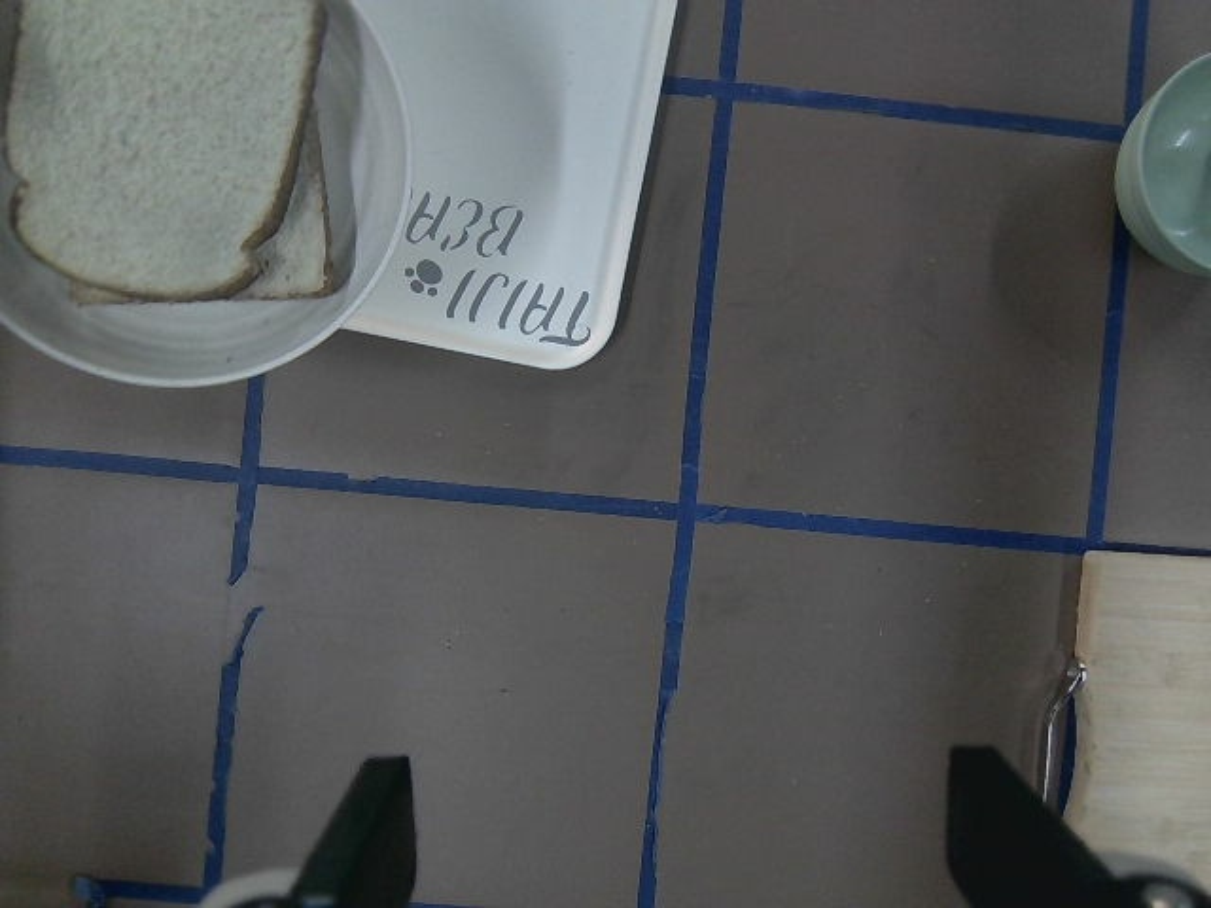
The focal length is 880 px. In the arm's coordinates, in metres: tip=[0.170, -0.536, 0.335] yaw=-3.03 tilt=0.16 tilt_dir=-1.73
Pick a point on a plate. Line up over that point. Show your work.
Plate: at (165, 345)
Spot straight below the gripper: (608, 583)
Offset right in the picture ≈ -0.202 m
Offset up in the picture ≈ 0.121 m
Picture right, in the arm's axes = (cos(yaw), sin(yaw)) = (cos(-3.03), sin(-3.03)) = (-0.994, -0.111)
Picture up, in the arm's axes = (-sin(yaw), cos(yaw)) = (0.111, -0.994)
Move = offset right × picture right + offset up × picture up = -0.202 × (-0.994, -0.111) + 0.121 × (0.111, -0.994) = (0.214, -0.098) m
Target = tip + move = (0.170, -0.536) + (0.214, -0.098) = (0.384, -0.634) m
Distance to move = √(0.214² + (-0.098)²) = 0.235 m
Already lined up (within 0.02 m)? 0.235 ≥ 0.02, so no
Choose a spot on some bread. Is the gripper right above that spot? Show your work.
Bread: at (157, 114)
Spot straight below the gripper: (608, 583)
Offset right in the picture ≈ -0.188 m
Offset up in the picture ≈ 0.211 m
Picture right, in the arm's axes = (cos(yaw), sin(yaw)) = (cos(-3.03), sin(-3.03)) = (-0.994, -0.111)
Picture up, in the arm's axes = (-sin(yaw), cos(yaw)) = (0.111, -0.994)
Move = offset right × picture right + offset up × picture up = -0.188 × (-0.994, -0.111) + 0.211 × (0.111, -0.994) = (0.210, -0.189) m
Target = tip + move = (0.170, -0.536) + (0.210, -0.189) = (0.380, -0.725) m
Distance to move = √(0.210² + (-0.189)²) = 0.283 m
Lined up (within 0.02 m)? 0.283 ≥ 0.02, so no
